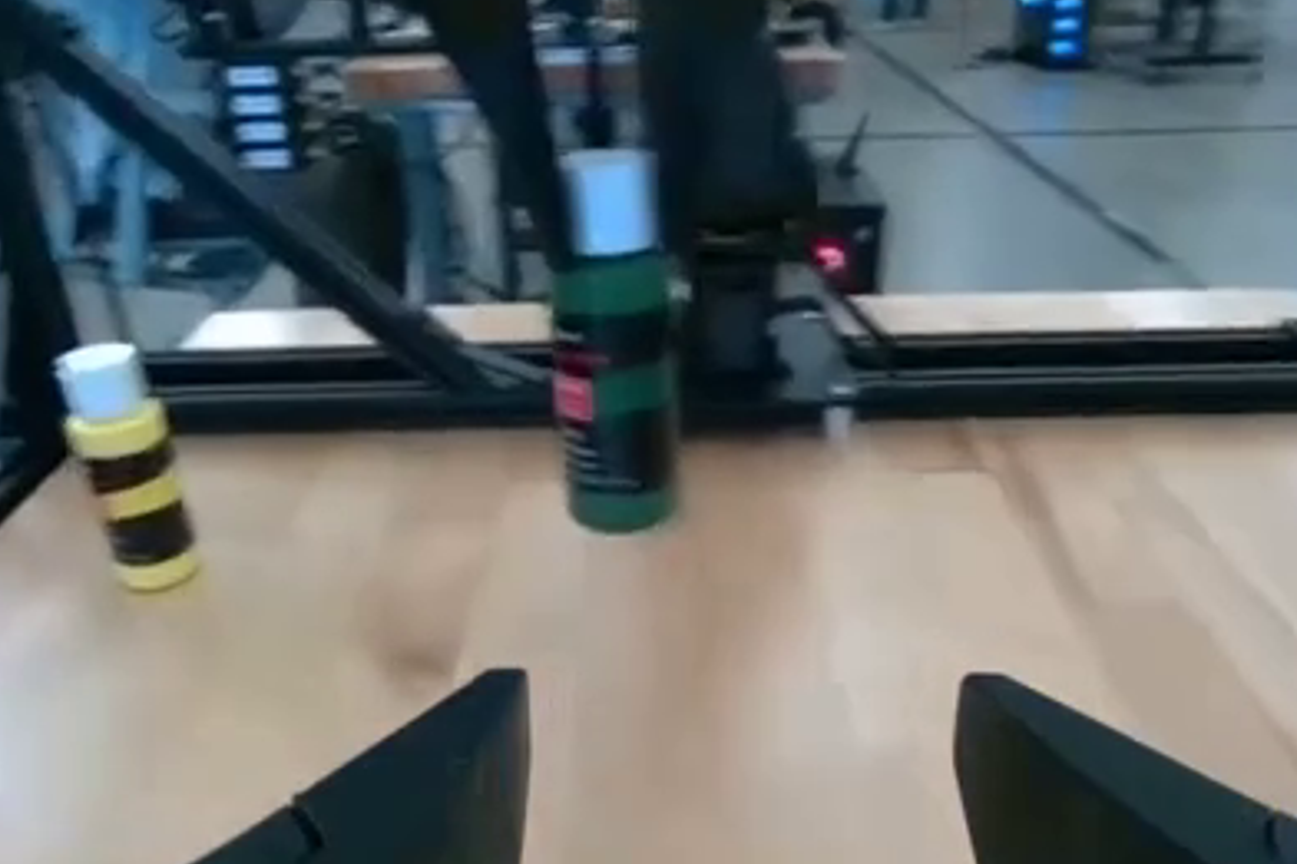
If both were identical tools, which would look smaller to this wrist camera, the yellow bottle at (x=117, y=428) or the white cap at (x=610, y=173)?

the yellow bottle

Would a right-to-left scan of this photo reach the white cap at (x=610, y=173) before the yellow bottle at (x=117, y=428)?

yes

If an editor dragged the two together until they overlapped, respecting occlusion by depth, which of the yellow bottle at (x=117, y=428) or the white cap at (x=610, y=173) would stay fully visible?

the white cap

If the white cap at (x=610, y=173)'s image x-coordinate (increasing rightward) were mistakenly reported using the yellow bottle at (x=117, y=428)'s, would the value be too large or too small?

too small

